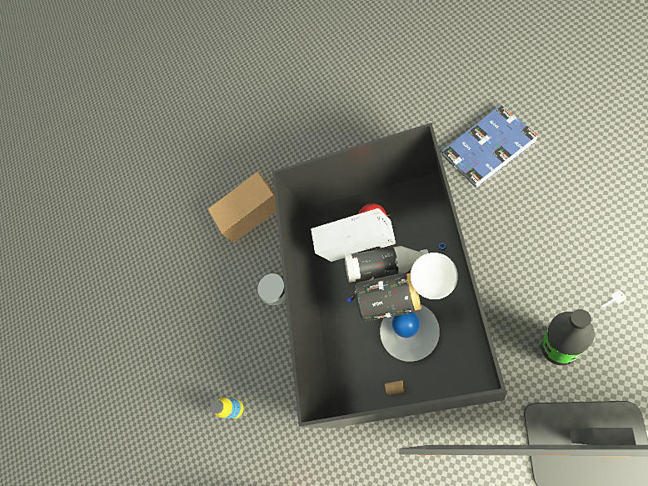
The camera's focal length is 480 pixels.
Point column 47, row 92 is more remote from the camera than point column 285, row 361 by 0.74 metres.
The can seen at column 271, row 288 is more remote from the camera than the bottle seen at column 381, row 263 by 0.18 metres.
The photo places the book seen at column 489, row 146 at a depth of 1.25 metres.
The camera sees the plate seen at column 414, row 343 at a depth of 1.15 metres.
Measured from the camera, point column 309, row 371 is 1.08 metres away.
